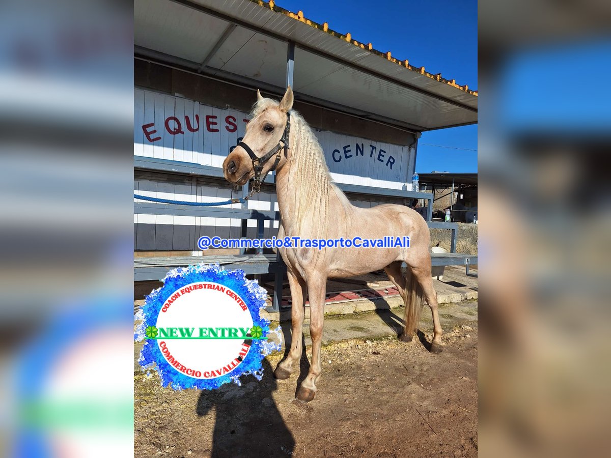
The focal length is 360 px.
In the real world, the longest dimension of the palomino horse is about 1.9 m.
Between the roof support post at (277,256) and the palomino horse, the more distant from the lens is the roof support post.
